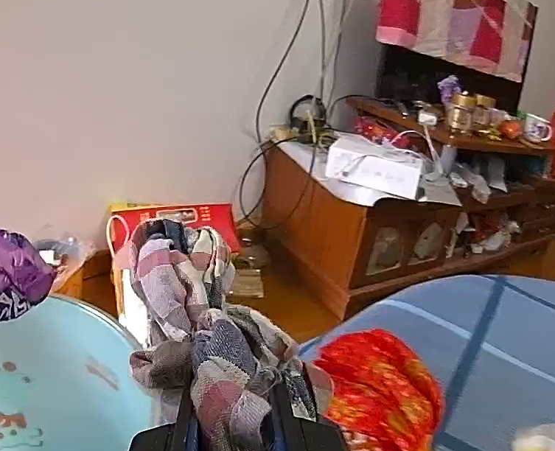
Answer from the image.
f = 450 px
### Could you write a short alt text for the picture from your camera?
A gripper at a bunched checked cloth in a cluttered room with a wooden cabinet.

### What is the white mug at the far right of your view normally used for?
It's normally used for drinking hot drinks such as tea or coffee.

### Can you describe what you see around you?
I'm in a lived-in room, with a bundle of checked fabric right in front of my gripper. A blue surface with lighter and darker stripes is on the right, and a light blue rounded surface is on the left. Behind them, a wooden cabinet cluttered with small items stands against a pale wall with cables hanging down it.

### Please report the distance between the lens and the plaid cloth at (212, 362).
Approximately 0.11 metres

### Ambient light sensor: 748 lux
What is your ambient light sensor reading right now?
748 lux

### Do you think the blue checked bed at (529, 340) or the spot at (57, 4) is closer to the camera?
The blue checked bed at (529, 340)

